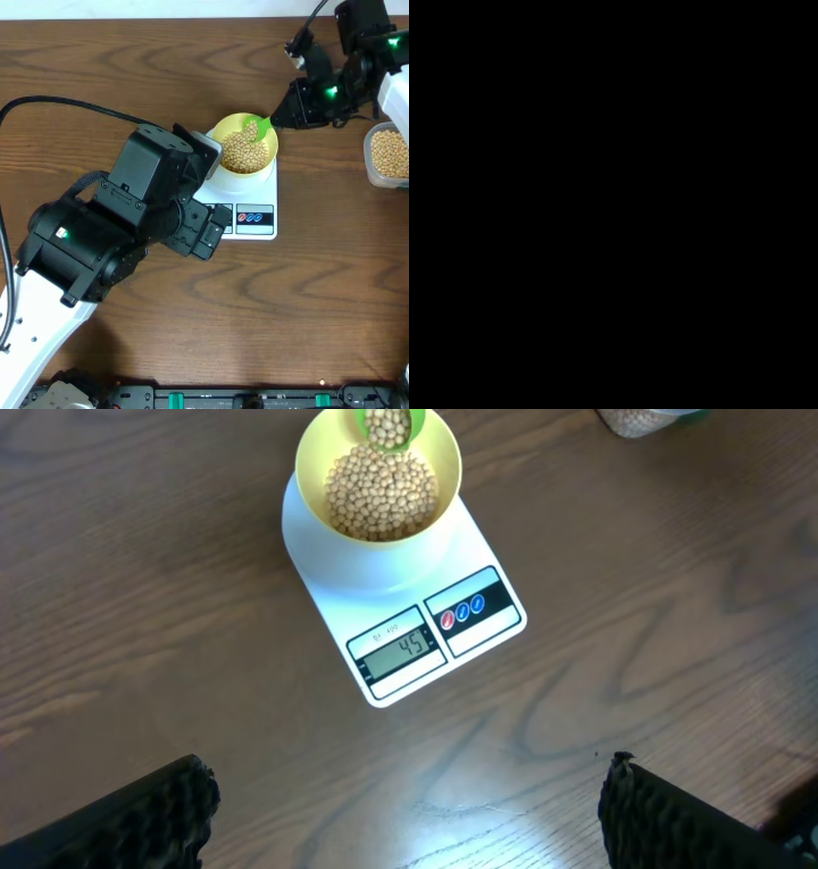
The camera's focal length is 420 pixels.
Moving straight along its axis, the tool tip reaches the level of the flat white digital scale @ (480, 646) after 23.9cm.
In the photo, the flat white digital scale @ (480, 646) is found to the right of the gripper.
